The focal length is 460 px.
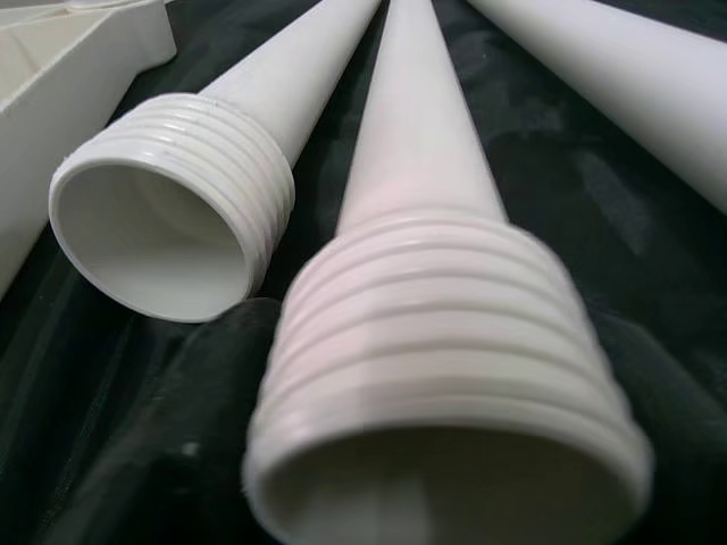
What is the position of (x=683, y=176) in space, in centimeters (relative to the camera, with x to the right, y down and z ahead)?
(8.6, -2.4, 12.1)

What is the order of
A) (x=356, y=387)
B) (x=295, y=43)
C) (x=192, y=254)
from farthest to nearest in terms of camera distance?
(x=295, y=43) → (x=192, y=254) → (x=356, y=387)

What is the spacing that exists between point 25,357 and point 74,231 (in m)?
0.04

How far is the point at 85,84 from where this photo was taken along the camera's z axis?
0.20 meters

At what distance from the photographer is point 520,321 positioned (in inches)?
2.43

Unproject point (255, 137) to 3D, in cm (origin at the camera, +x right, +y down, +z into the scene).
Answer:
(-2.2, -2.7, 9.5)

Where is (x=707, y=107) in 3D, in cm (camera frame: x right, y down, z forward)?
(8.6, -3.9, 11.3)

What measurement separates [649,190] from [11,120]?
19.6cm

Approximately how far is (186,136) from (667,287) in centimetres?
11.1

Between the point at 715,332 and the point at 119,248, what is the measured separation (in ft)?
0.43

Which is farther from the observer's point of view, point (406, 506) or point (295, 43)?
point (295, 43)

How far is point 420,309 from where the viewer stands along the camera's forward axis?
0.198ft

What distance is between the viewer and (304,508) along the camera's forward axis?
0.06 m

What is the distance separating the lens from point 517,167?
150mm

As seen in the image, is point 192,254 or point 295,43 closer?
point 192,254

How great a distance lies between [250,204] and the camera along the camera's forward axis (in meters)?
0.08

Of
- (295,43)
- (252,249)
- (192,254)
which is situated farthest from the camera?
(295,43)

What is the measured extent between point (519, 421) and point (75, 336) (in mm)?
101

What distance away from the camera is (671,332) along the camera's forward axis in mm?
99

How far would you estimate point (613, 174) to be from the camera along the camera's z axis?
13.9 centimetres

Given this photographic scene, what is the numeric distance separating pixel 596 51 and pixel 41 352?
18.6cm

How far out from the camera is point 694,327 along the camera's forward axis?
9.9 cm

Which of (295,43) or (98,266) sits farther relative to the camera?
(295,43)
